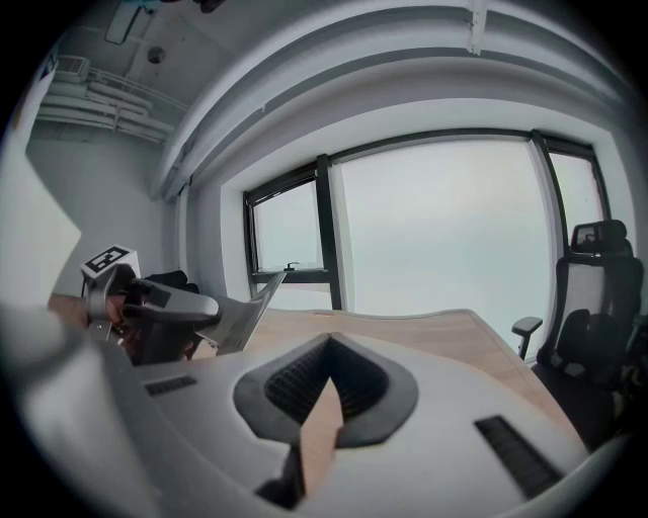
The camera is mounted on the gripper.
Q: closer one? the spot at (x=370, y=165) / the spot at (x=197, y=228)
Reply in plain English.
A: It looks like the spot at (x=370, y=165) is nearer.
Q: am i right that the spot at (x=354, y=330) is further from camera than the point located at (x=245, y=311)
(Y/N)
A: Y.
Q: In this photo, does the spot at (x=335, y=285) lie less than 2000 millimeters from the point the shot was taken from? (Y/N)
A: Y.
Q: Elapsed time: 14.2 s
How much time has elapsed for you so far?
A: 14.2 s have elapsed.
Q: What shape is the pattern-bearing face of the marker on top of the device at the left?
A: It is square.
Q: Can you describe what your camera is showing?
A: A fisheye view over a pale gripper body shows a light wooden table in front of wide black-framed windows, with an office chair to the right, another device to the left and white pipes near the ceiling.
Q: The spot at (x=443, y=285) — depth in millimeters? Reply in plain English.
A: Approximately 830 millimeters.
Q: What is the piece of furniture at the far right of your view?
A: It is an office chair.
